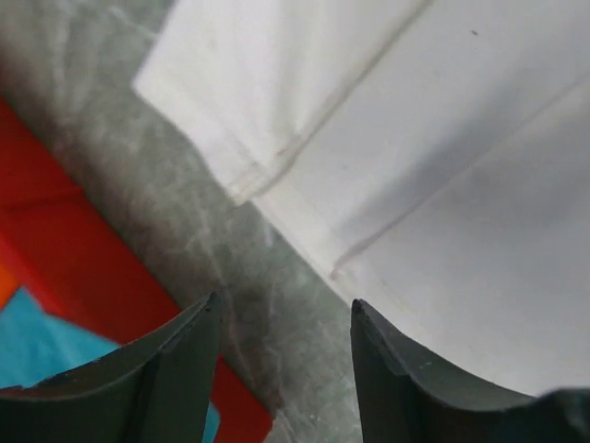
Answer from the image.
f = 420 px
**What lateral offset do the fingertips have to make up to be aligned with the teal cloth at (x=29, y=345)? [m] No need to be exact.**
left 0.19 meters

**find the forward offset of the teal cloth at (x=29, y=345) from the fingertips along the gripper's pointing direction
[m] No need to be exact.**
0.05 meters

